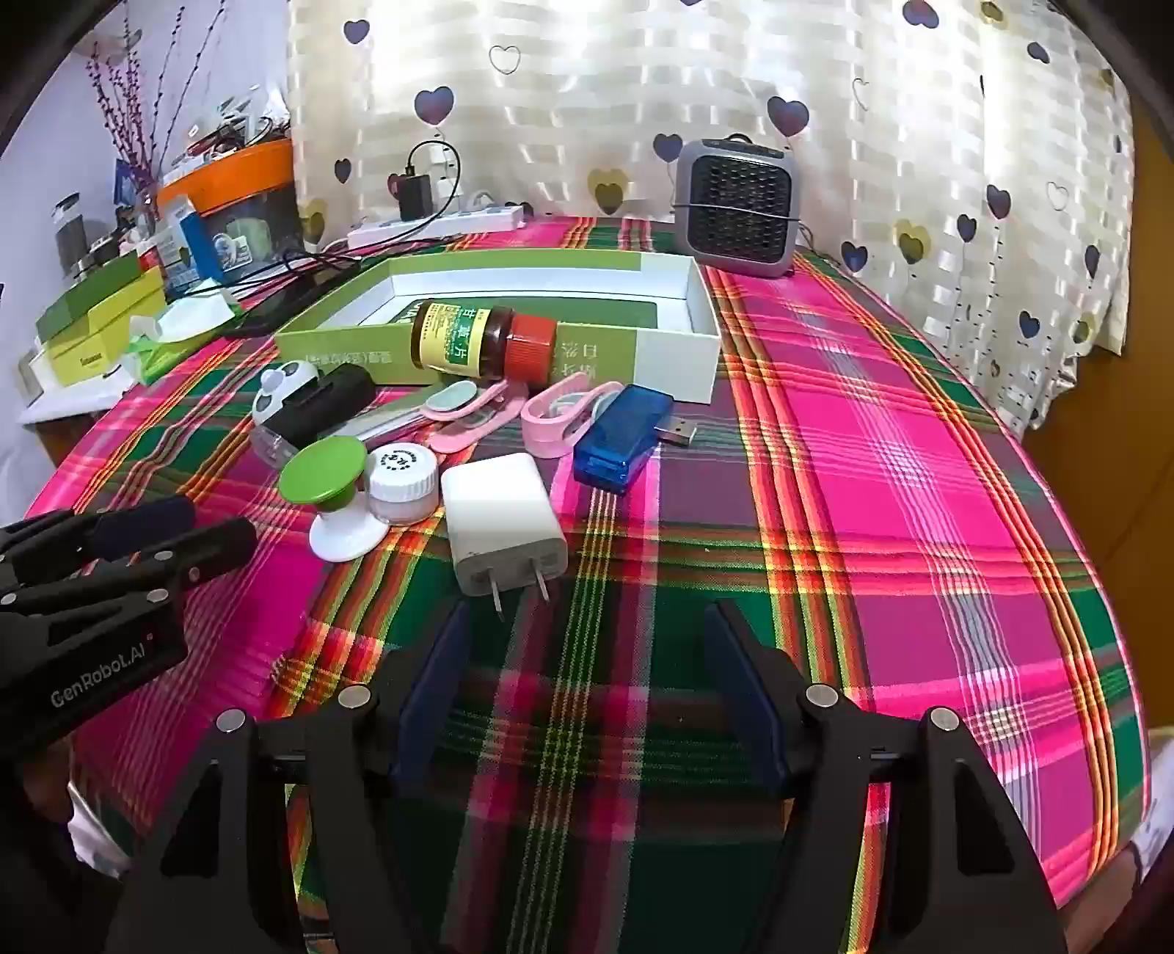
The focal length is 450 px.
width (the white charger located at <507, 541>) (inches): 1.2
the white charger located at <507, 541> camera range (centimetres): 12.1
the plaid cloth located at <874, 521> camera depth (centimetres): 15.2
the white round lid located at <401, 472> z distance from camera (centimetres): 14.4
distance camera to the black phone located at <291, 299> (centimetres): 33.9
